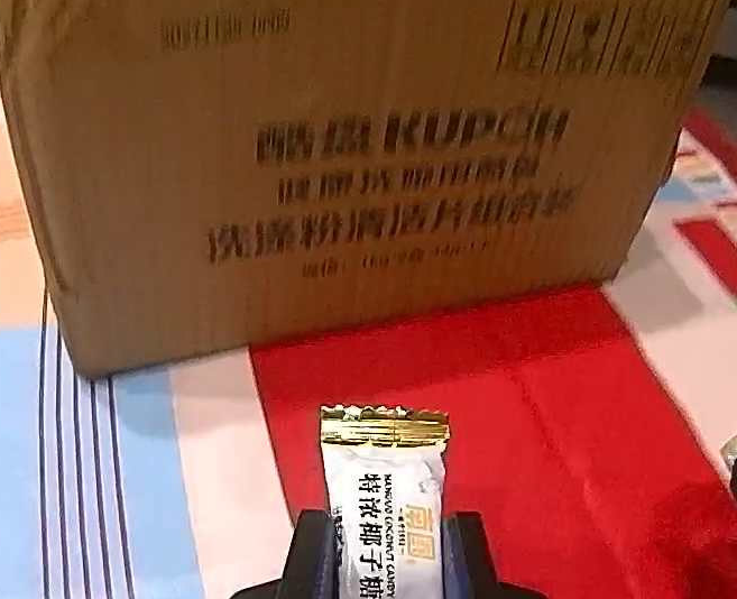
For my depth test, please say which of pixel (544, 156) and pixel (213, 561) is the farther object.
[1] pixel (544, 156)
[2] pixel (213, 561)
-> 1
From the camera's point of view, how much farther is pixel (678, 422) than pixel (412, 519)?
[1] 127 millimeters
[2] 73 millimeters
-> 1
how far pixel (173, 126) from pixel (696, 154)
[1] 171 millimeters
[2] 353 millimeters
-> 2
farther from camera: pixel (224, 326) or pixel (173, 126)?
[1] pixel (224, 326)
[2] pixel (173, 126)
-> 1
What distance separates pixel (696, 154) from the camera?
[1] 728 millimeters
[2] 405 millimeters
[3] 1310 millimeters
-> 2
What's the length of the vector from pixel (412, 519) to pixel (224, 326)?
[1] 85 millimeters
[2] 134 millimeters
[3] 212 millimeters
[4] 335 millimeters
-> 2
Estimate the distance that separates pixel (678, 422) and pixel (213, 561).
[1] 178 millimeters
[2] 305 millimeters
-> 1
